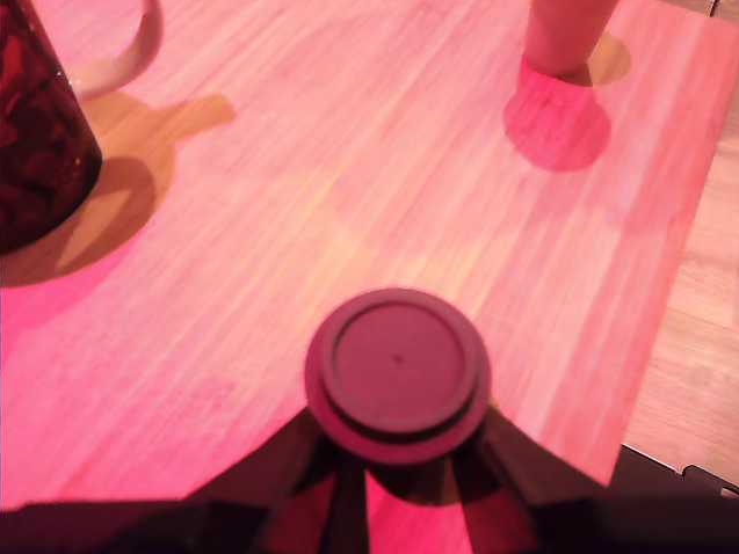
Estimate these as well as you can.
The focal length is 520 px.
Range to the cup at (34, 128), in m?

The depth is 0.14 m.

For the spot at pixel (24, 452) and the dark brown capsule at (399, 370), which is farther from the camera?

The farther one is the spot at pixel (24, 452).

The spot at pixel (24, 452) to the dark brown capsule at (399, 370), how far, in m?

Somewhere around 0.10 m.

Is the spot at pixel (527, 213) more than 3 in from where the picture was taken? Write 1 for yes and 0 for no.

1

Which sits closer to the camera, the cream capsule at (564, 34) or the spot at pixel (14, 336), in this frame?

That would be the spot at pixel (14, 336).

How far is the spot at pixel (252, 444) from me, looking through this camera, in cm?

About 13 cm from the camera.

